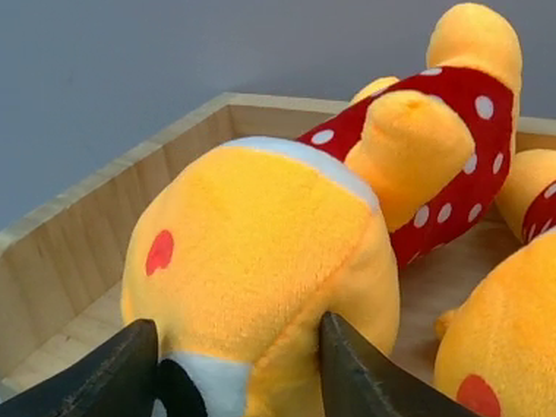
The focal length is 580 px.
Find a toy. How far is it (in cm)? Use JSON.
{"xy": [272, 233], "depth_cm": 14.8}
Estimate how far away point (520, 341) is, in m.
0.123
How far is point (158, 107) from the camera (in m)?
0.365
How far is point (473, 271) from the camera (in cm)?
25.4
